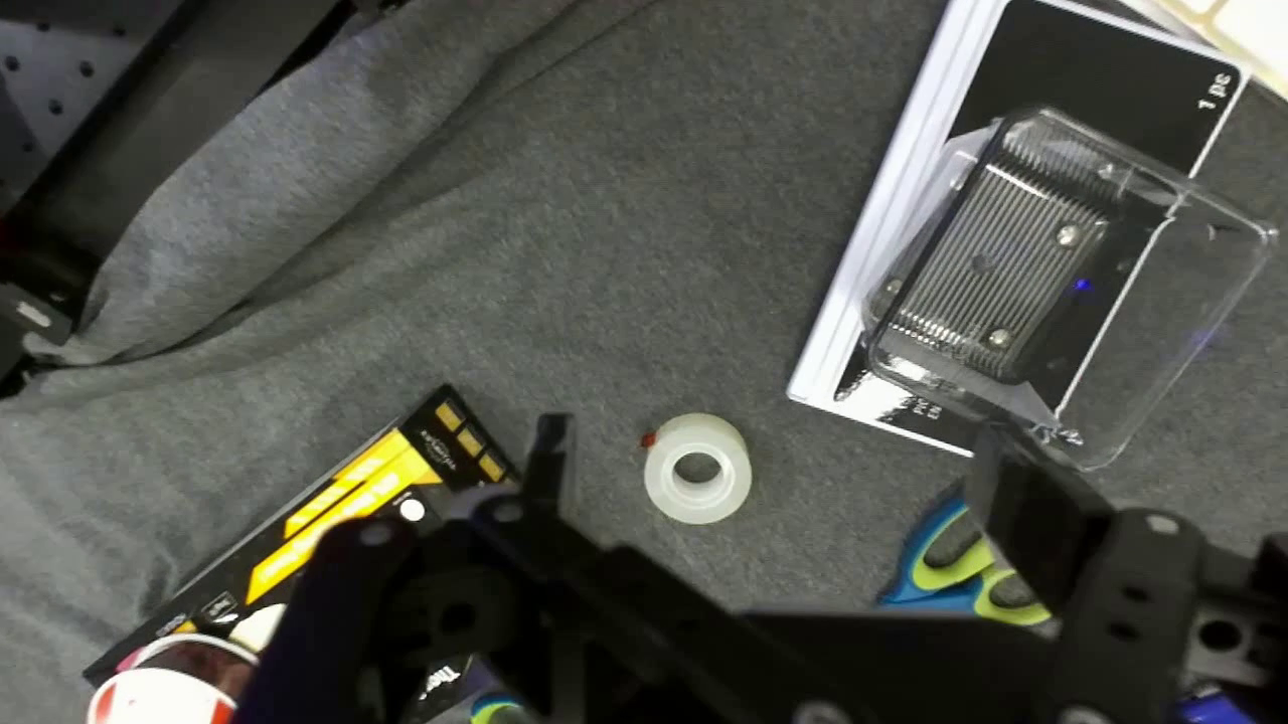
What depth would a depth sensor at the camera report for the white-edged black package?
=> Approximately 12.2 in
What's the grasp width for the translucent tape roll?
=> Approximately 2.2 in
